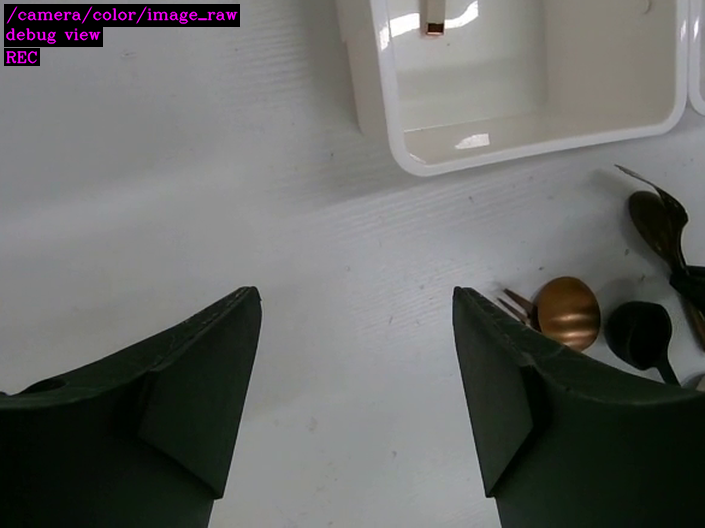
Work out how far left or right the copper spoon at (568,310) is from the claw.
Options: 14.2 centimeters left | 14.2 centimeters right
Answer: 14.2 centimeters right
